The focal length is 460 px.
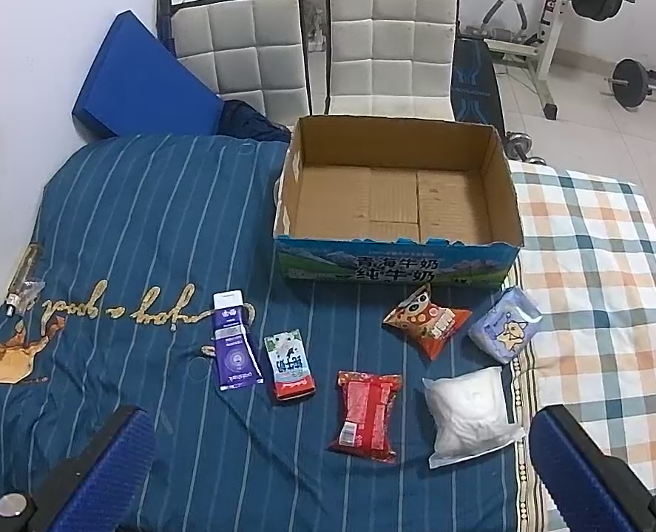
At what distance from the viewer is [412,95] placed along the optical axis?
136.2cm

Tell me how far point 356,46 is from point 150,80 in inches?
24.70

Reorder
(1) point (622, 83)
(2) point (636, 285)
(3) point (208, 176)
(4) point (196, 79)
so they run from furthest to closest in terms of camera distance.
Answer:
1. (1) point (622, 83)
2. (4) point (196, 79)
3. (3) point (208, 176)
4. (2) point (636, 285)

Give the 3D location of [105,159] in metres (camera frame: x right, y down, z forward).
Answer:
(-0.414, -0.198, 0.759)

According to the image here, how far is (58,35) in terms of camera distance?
2.178 ft

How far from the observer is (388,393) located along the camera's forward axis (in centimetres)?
54.7

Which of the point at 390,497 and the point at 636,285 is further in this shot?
the point at 636,285

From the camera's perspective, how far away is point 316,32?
2.17m

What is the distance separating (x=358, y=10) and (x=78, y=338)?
111.1 cm

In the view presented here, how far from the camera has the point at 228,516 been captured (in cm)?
47.6

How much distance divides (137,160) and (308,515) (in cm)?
65.4

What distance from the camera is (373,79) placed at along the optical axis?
4.355ft

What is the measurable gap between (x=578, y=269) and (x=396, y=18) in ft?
3.02

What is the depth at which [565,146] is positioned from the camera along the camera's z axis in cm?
184.5

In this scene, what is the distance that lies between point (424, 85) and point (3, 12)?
118.3 cm

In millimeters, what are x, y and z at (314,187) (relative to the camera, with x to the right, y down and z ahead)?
(-23, -133, 763)

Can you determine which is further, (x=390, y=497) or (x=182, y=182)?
(x=182, y=182)

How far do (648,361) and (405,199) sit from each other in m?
0.48

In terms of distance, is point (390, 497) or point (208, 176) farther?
point (208, 176)

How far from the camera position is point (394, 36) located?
4.004ft

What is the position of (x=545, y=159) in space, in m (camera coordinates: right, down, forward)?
(0.947, -0.471, 1.793)

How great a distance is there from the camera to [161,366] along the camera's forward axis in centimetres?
58.9

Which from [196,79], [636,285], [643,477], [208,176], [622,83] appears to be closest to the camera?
[643,477]
